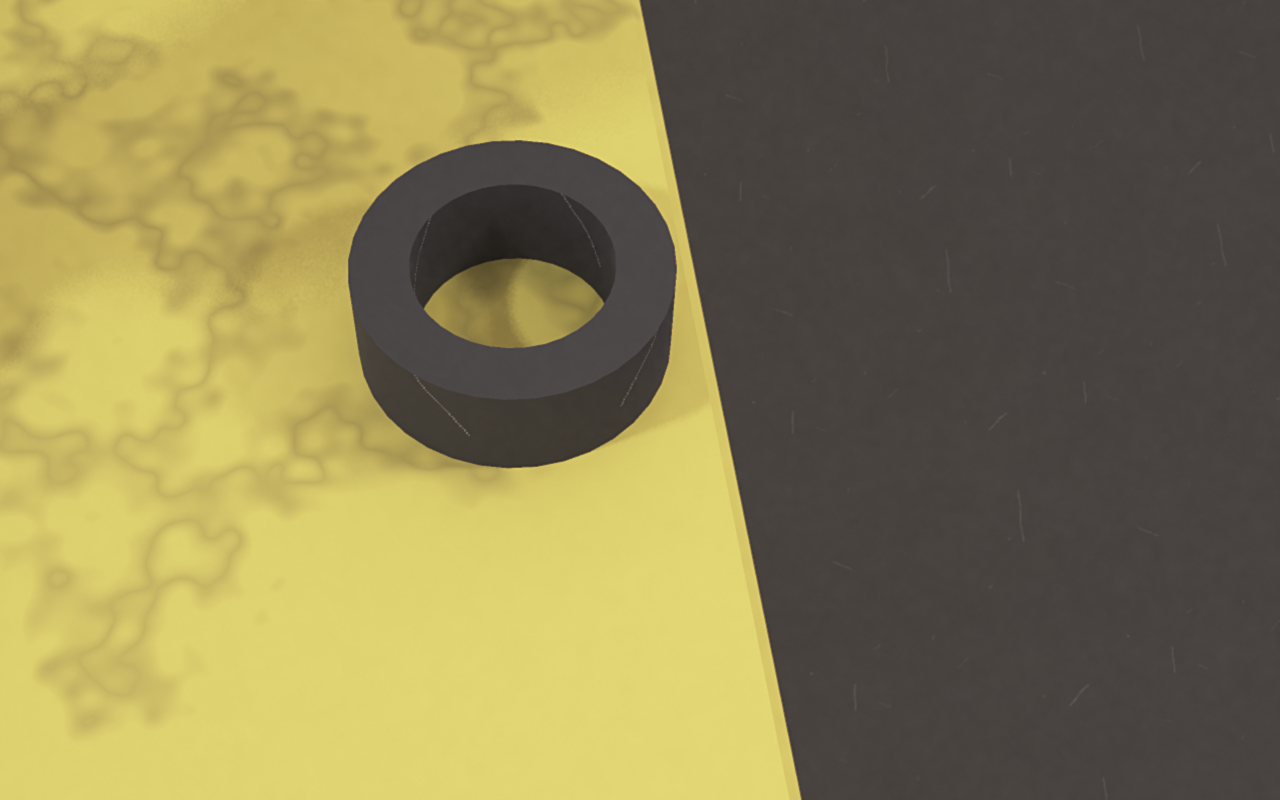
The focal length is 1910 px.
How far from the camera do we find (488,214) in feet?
1.014

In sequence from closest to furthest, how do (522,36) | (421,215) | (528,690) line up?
1. (528,690)
2. (421,215)
3. (522,36)

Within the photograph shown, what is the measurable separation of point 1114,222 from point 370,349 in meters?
0.942

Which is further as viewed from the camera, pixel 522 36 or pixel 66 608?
pixel 522 36

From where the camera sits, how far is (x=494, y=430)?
0.288 meters

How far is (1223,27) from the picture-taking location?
4.146 feet

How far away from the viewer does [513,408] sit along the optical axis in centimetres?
28.3

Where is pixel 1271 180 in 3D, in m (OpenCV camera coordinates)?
(0.393, -0.137, 1.190)

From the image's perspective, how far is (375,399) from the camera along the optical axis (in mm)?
303

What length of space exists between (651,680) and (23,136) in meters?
0.149

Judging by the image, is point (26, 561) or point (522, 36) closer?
point (26, 561)

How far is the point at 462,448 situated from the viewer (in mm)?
294

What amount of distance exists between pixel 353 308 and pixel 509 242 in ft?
0.117

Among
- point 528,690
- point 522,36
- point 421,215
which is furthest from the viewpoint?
point 522,36

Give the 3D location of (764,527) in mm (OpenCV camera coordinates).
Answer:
(68, 69, 1038)

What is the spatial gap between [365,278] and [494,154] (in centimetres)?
3.2

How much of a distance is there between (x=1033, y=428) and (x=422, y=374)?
32.94 inches

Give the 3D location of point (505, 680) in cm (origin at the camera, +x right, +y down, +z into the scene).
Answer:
(-1.9, 4.1, 27.6)

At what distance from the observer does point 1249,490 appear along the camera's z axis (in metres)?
1.061

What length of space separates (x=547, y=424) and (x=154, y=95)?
0.104m

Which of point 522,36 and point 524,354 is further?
point 522,36

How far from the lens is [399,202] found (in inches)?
11.86

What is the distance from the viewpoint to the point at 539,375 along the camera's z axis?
11.16 inches
